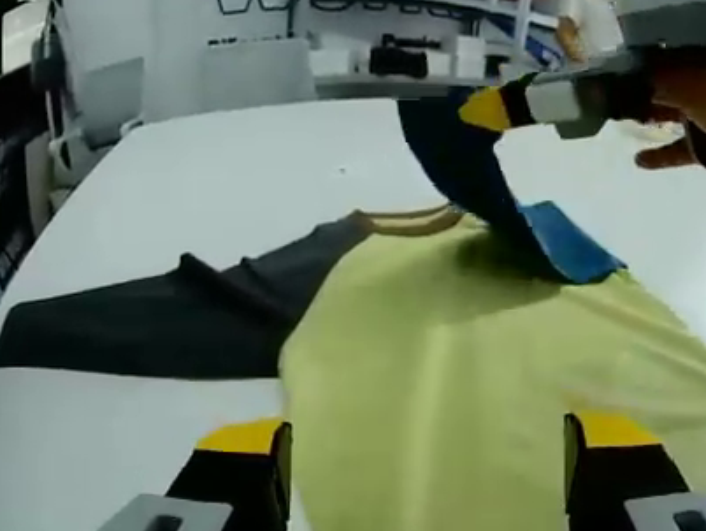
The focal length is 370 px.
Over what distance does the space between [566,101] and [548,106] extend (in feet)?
0.035

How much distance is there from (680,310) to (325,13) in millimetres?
2704

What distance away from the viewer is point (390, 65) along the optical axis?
1.991 m

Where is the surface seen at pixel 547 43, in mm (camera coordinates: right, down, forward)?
(1691, -2077, 2655)

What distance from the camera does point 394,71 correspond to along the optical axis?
200.6 centimetres

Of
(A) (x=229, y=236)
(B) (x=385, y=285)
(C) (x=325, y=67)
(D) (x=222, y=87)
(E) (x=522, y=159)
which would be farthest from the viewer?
(C) (x=325, y=67)

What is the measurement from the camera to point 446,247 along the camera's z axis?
35.0 cm

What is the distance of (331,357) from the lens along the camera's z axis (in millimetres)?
245

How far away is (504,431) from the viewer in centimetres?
19.2

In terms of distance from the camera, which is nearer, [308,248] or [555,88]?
[555,88]

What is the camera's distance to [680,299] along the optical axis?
273 mm

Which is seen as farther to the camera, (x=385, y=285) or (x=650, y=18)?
(x=385, y=285)

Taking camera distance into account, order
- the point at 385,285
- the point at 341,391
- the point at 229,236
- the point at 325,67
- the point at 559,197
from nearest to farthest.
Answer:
the point at 341,391
the point at 385,285
the point at 229,236
the point at 559,197
the point at 325,67

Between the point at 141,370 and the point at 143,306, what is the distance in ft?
0.224

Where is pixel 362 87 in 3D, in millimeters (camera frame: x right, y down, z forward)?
(25, -1184, 2304)

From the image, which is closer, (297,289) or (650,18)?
(650,18)

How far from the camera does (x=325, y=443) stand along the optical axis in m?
0.193

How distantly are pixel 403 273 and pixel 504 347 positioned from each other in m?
0.108

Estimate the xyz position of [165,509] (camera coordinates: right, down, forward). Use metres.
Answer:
(-0.045, 0.053, 0.062)

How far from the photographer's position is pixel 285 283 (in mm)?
310

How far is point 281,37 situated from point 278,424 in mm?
2687

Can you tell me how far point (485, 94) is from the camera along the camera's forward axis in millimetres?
193

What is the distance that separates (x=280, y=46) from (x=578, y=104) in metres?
1.316
